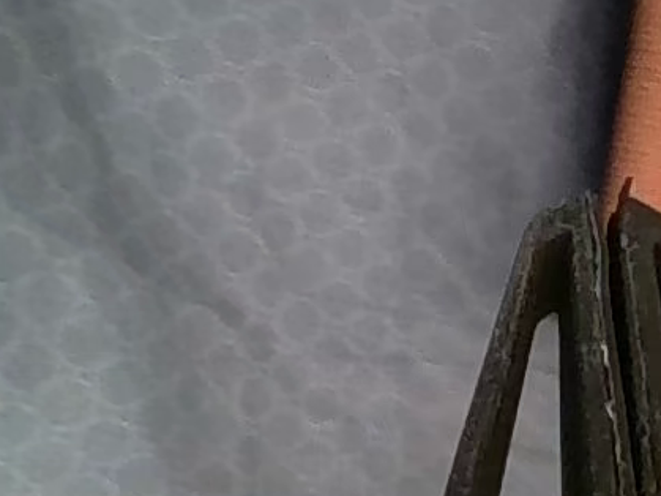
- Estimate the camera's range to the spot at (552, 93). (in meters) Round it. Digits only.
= 0.18
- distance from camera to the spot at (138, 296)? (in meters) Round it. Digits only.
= 0.16
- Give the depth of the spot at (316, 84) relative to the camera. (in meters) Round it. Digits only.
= 0.17
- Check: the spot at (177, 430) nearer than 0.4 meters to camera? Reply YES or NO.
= YES
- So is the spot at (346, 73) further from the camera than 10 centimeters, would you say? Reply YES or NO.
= YES
